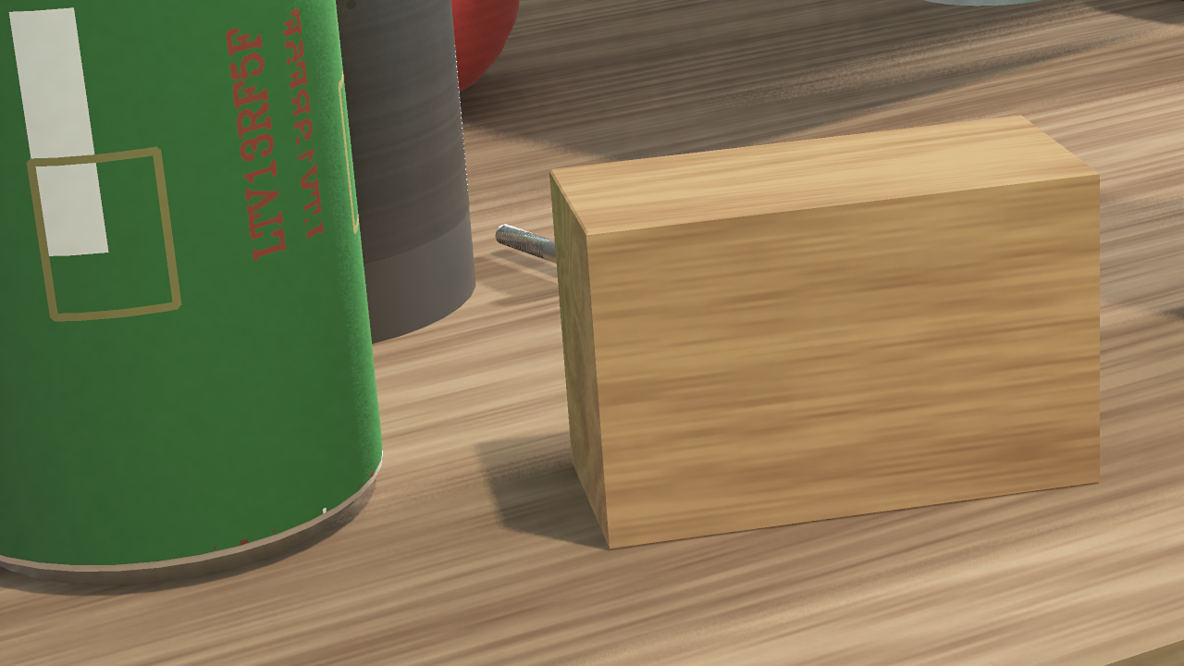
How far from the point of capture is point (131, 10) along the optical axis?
0.324 m

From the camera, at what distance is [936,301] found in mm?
350

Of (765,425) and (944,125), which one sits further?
(944,125)

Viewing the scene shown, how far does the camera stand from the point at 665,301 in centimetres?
34.3

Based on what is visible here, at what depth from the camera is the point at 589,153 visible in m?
0.546

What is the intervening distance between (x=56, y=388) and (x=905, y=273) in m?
0.117

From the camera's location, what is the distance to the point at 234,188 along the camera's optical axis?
13.30 inches

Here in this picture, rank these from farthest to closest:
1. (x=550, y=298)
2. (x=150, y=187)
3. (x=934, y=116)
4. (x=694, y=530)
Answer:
1. (x=934, y=116)
2. (x=550, y=298)
3. (x=694, y=530)
4. (x=150, y=187)

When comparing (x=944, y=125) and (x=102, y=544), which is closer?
(x=102, y=544)

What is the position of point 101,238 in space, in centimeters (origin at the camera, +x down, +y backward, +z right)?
(-1.3, -33.3, -6.5)

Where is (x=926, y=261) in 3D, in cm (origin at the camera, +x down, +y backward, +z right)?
(-1.0, -34.8, 4.6)

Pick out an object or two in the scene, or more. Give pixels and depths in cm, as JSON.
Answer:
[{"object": "block", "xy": [829, 327], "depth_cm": 34.9}]

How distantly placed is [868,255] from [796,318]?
0.013 metres

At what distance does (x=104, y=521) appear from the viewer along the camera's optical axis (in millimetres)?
347

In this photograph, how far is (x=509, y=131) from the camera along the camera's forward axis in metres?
0.567

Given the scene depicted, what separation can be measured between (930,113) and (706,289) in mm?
225

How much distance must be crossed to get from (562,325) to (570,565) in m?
0.041

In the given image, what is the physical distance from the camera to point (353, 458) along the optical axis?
36.6 cm
